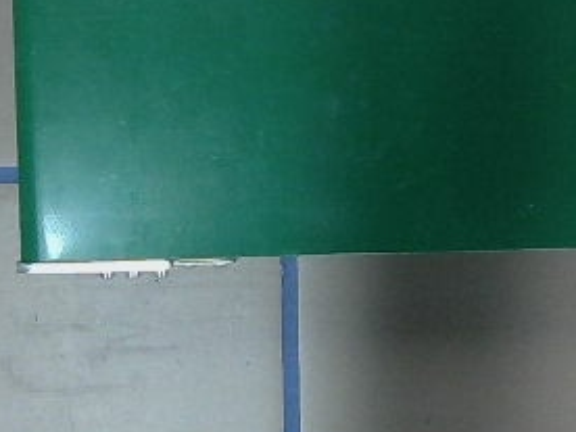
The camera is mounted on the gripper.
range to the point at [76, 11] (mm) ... 501
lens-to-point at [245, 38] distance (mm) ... 502
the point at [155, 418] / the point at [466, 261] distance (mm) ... 210
